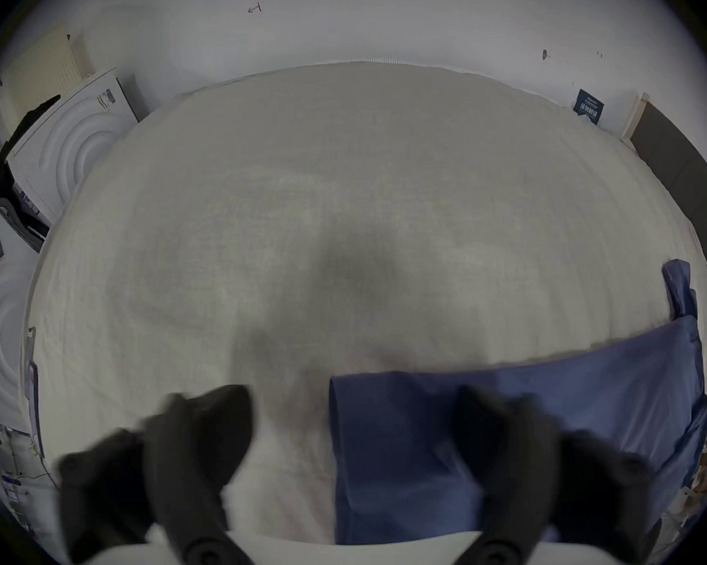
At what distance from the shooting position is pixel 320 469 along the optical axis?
0.09 m

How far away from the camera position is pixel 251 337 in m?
0.12

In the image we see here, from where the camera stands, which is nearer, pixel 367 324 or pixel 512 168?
pixel 367 324

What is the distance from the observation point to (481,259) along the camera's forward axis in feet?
0.45

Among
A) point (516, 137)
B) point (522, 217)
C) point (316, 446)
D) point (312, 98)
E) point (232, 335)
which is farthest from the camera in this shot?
point (312, 98)

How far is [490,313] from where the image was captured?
0.401ft

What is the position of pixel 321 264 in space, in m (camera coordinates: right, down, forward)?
(-0.020, -0.011, 0.140)

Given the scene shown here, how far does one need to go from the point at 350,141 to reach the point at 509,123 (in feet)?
0.88

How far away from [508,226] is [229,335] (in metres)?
0.21

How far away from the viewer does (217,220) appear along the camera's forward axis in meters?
0.16

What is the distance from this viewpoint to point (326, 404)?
106mm

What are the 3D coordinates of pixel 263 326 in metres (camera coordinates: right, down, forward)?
(-0.051, 0.025, 0.125)

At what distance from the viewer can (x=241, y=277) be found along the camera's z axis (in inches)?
5.47

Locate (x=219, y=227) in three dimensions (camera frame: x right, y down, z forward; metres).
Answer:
(-0.105, -0.043, 0.159)

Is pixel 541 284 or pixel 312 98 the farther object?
pixel 312 98

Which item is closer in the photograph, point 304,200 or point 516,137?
point 304,200

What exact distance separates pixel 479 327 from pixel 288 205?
0.15 m

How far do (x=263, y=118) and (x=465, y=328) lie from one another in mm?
340

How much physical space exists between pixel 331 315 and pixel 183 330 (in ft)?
0.33

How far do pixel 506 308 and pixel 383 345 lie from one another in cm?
8.1

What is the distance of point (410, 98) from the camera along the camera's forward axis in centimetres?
26.7

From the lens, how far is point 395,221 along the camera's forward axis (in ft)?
0.50

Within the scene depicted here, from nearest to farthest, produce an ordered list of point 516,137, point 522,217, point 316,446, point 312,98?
point 316,446 → point 522,217 → point 516,137 → point 312,98
